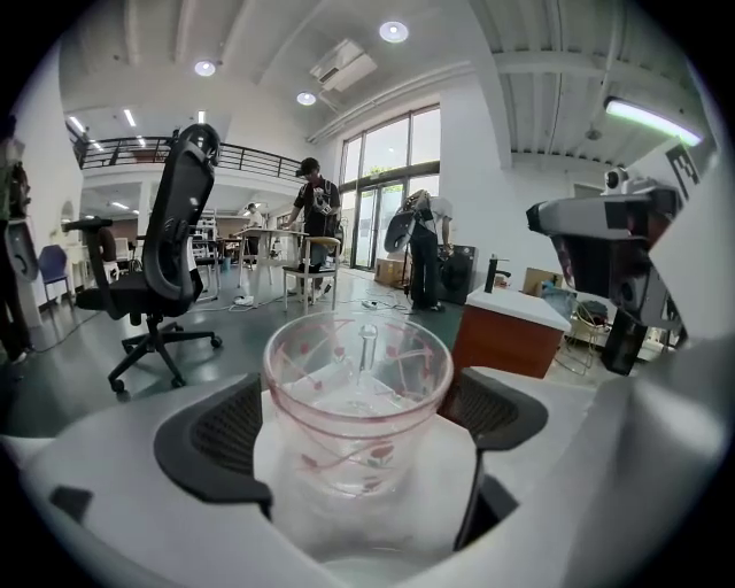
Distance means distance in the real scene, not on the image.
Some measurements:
how far apart the point at x=502, y=225 and the point at x=484, y=303
Reply in plain English. The distance of the point at x=502, y=225 from the point at x=484, y=303 is about 9.0 ft.
depth from camera for the point at x=289, y=169
Reply in plain English. The picture puts the point at x=289, y=169 at a depth of 16.0 ft.
Please tell me the depth of the point at x=495, y=338 as seen from the camera. Reply in plain English. The point at x=495, y=338 is at a depth of 1.8 ft.
Is the point at x=269, y=151 more than 8.7 ft from where the picture was taken? Yes.
